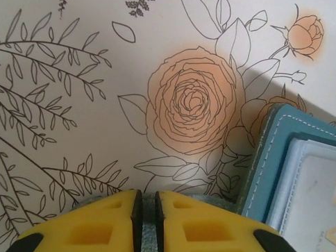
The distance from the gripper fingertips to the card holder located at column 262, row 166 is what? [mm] 41 millimeters
